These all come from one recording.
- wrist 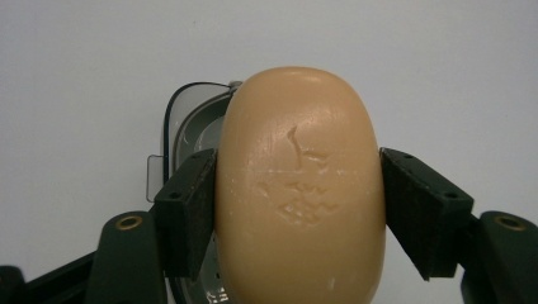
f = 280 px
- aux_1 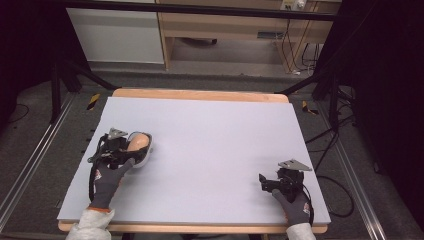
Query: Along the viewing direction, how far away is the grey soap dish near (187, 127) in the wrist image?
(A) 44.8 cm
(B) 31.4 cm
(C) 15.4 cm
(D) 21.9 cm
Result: (C) 15.4 cm
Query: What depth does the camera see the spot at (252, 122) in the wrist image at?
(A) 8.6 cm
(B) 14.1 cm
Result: (A) 8.6 cm
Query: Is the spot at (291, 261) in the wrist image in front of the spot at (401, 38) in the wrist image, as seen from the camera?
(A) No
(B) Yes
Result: (B) Yes
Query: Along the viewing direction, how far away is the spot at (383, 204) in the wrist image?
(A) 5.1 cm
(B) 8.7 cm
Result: (B) 8.7 cm
